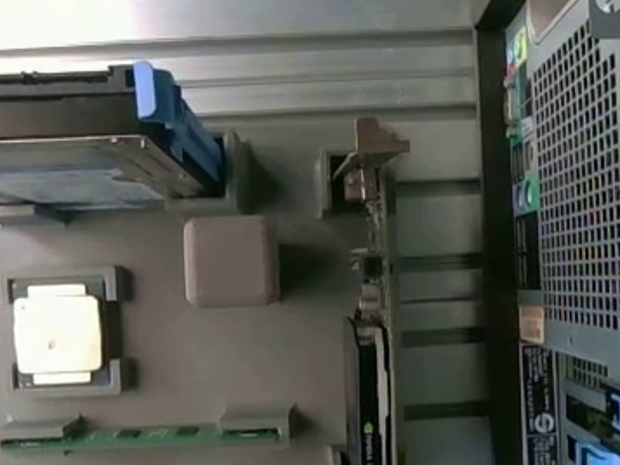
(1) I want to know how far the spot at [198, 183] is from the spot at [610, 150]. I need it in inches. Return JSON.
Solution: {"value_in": 6.4}
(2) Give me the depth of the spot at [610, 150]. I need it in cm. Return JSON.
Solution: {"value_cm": 22.8}
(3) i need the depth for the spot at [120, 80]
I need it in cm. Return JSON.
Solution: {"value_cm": 21.5}
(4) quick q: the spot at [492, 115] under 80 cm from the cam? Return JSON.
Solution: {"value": true}
